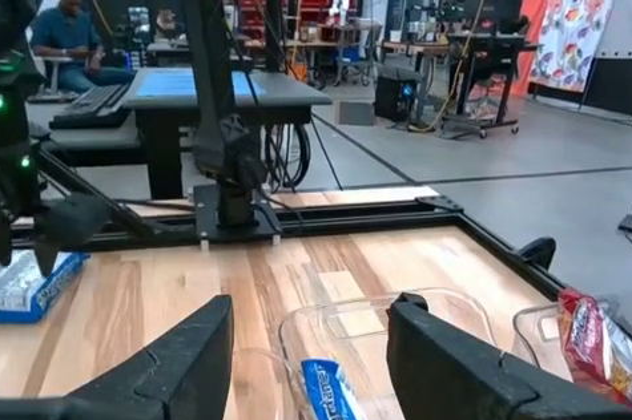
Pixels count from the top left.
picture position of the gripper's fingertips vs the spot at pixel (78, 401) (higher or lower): higher
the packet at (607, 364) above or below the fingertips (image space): below
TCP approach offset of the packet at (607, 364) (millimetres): 107
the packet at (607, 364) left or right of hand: right
